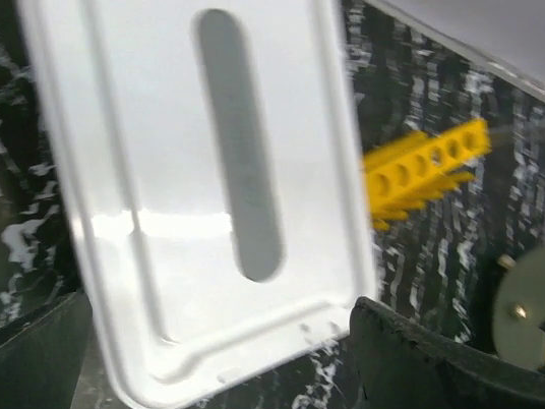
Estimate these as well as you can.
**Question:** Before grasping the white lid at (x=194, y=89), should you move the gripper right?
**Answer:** No

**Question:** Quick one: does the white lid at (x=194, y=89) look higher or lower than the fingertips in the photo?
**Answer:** Higher

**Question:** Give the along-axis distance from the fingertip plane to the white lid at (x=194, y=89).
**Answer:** Around 155 mm

